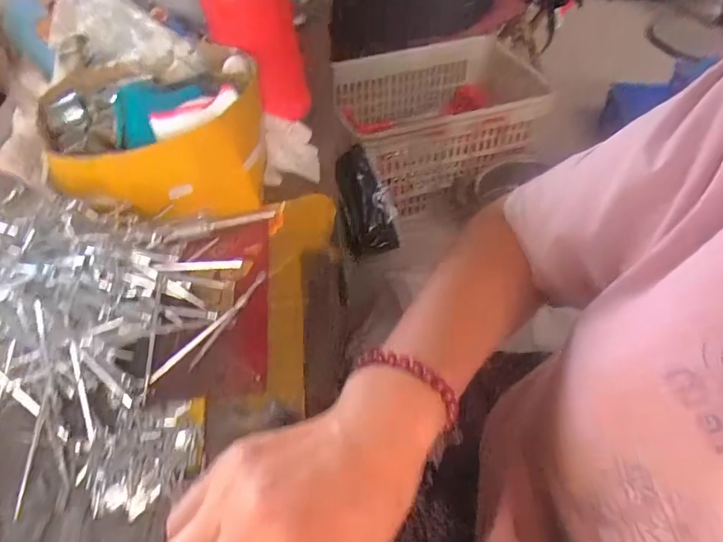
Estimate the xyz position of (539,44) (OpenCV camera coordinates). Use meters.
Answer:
(0.539, -0.686, 1.414)

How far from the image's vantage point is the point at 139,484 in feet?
0.918

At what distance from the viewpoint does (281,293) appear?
37.1cm

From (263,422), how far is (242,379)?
0.040 m

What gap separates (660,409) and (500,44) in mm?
1494

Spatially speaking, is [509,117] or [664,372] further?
[509,117]

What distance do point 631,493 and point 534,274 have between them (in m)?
0.147

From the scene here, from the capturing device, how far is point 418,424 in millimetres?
251

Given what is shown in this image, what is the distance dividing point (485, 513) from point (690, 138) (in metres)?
0.293

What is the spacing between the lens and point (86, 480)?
288 millimetres

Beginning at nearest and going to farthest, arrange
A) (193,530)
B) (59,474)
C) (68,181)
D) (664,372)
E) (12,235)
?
(193,530) < (664,372) < (59,474) < (12,235) < (68,181)

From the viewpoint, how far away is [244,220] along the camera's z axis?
41.3 centimetres

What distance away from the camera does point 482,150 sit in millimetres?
1139

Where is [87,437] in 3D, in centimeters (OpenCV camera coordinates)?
(-17.6, 10.7, 30.2)

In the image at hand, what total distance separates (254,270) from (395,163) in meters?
0.779

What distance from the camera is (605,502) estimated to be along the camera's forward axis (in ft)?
0.807

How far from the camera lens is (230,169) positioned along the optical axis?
14.74 inches

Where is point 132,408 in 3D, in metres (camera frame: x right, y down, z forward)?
(-0.154, 0.092, 0.315)

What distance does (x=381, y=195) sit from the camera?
3.259 feet

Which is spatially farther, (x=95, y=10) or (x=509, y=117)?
(x=509, y=117)

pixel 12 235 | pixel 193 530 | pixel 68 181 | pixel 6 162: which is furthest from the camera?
pixel 6 162

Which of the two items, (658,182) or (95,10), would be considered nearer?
(658,182)

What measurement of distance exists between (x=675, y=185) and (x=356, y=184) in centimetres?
75.0
